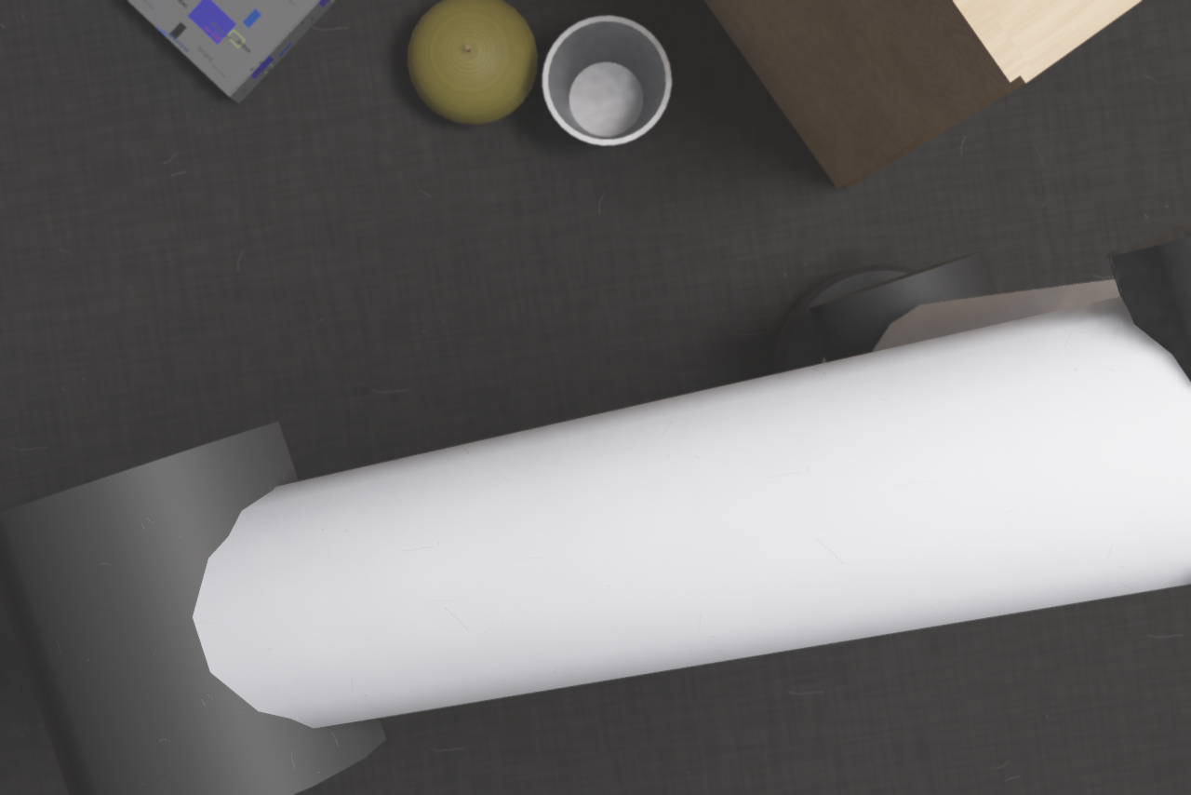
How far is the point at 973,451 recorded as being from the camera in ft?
1.50

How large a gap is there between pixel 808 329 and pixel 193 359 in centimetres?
38.5

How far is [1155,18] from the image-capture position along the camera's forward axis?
46.43 inches

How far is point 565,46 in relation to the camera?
1.10 m

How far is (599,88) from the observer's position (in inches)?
46.33

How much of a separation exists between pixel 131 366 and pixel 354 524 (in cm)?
69.4

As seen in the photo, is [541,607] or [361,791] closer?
[541,607]

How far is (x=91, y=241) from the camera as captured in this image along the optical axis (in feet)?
3.88

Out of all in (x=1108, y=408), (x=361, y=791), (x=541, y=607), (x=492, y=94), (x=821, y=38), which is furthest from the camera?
(x=361, y=791)

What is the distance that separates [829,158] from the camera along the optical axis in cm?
113.9

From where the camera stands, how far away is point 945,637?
1192mm

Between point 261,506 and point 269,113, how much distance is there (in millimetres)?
668

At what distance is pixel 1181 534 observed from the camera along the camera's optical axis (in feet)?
1.47

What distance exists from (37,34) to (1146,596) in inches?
30.79

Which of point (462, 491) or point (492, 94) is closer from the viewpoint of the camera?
point (462, 491)

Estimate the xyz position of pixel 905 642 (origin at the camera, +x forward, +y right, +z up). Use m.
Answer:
(1.192, 0.196, -0.155)

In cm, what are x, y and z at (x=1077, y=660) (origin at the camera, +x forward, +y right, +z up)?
(119.2, 30.5, -16.6)

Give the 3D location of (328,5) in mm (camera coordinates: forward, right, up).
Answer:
(1174, -166, 244)

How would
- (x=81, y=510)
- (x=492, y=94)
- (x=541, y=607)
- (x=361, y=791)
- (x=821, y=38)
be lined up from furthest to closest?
1. (x=361, y=791)
2. (x=492, y=94)
3. (x=821, y=38)
4. (x=81, y=510)
5. (x=541, y=607)

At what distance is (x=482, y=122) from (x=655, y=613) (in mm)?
687

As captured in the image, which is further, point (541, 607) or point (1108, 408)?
point (541, 607)

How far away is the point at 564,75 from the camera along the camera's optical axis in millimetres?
1142

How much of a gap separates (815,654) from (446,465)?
0.70 metres
